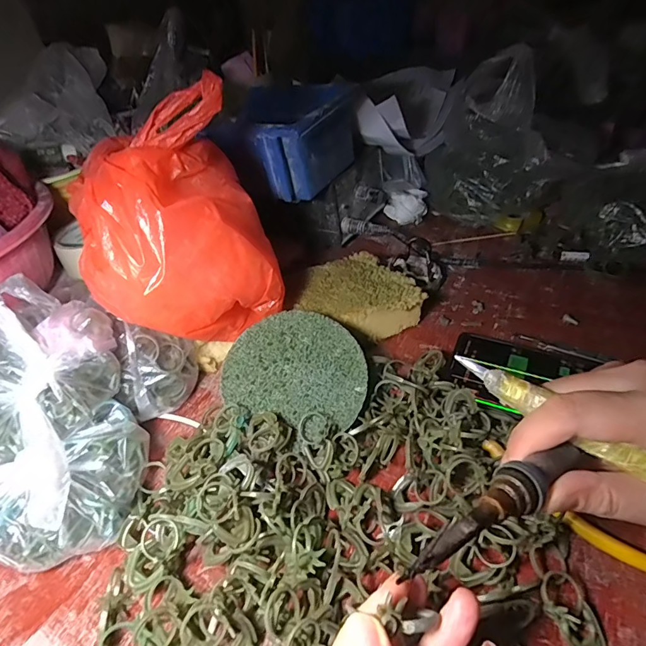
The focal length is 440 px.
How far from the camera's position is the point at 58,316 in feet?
1.046

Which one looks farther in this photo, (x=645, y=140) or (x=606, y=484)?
(x=645, y=140)

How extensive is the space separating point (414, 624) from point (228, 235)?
25.0 centimetres

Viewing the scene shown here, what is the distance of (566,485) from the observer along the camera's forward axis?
20.4 cm

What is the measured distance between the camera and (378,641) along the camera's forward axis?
0.556 ft

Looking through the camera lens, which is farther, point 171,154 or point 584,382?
point 171,154

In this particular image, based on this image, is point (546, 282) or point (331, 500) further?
point (546, 282)

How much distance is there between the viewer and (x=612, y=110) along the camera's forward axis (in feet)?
1.853

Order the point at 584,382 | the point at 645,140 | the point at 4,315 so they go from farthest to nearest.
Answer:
the point at 645,140 > the point at 4,315 > the point at 584,382

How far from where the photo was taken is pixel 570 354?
371mm

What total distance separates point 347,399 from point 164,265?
0.157m

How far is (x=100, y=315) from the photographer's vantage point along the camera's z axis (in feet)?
1.071

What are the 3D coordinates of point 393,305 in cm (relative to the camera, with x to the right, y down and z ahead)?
(6.2, -1.5, 38.8)

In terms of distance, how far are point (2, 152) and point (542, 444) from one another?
55.7 centimetres

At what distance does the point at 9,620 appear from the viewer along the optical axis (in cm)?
26.1

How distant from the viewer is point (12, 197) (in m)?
0.438

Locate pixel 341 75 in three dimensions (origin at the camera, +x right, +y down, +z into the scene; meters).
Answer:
(0.033, -0.433, 0.774)

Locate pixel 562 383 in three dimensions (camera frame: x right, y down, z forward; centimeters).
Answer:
(13.0, 3.3, 24.1)

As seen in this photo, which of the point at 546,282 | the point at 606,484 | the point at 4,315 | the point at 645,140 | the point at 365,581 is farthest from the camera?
the point at 645,140

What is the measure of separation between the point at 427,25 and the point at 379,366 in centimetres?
63.5

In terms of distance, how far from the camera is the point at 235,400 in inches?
12.97

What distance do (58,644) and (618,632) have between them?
0.990ft

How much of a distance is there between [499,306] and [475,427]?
0.167 metres
